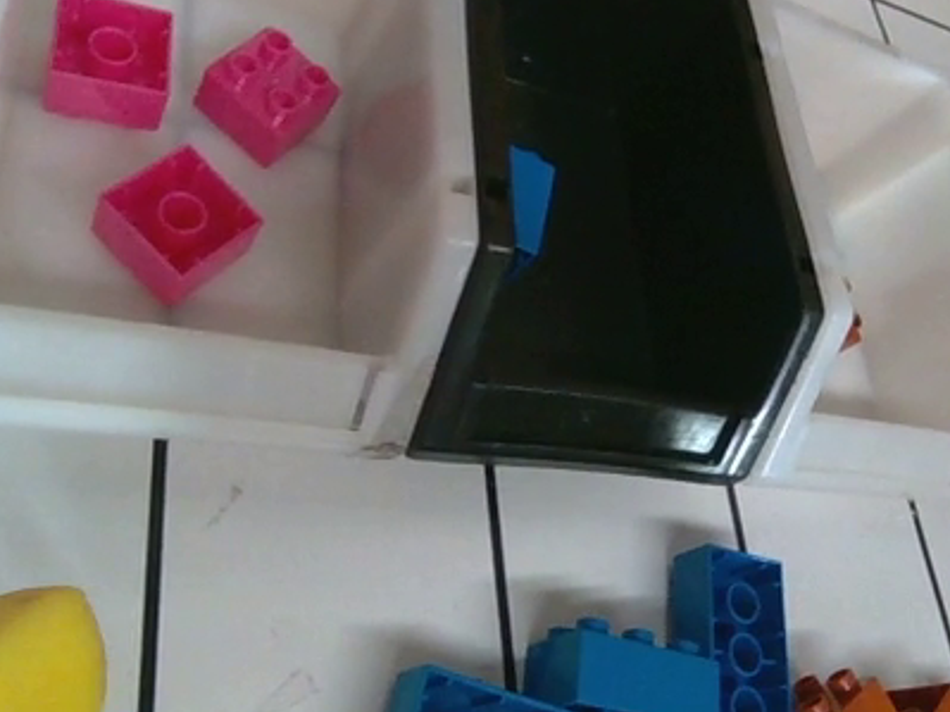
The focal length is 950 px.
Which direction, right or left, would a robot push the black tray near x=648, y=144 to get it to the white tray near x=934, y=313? right
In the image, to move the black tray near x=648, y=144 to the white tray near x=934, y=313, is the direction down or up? down
